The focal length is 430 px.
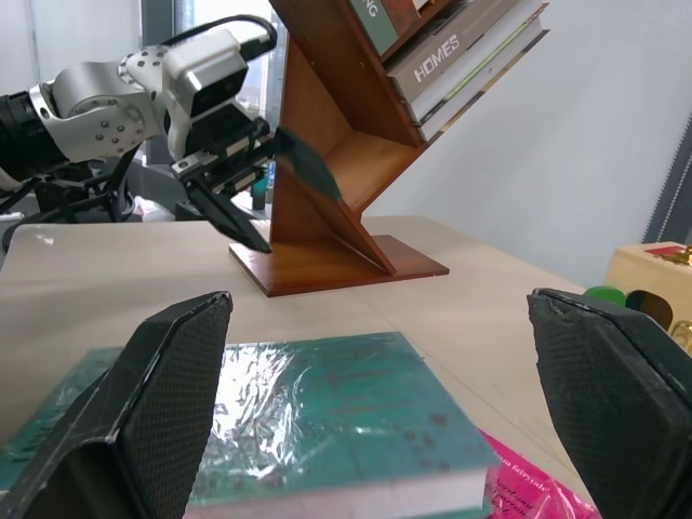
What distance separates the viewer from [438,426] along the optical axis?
0.232 meters

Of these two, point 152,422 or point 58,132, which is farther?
point 58,132

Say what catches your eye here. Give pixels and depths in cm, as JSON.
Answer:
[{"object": "book", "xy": [346, 422], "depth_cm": 22.9}]

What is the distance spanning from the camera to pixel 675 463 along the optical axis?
0.056 m

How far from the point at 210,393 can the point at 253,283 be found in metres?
0.425

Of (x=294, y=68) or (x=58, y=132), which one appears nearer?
(x=58, y=132)

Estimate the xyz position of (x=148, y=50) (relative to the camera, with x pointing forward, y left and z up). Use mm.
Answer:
(328, 148, 162)

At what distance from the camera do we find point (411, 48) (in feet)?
1.455

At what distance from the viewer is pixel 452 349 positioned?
0.420m

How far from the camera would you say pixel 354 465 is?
203 mm

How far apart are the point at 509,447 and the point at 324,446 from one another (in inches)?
6.58

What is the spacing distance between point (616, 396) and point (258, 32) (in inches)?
11.13

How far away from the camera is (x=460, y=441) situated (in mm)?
224

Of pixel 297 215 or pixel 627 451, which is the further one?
pixel 297 215

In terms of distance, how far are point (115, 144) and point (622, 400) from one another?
35.4cm

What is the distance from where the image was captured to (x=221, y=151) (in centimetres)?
29.1

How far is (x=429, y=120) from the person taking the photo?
479 millimetres

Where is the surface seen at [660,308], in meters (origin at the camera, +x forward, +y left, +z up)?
(0.351, -0.267, -0.041)
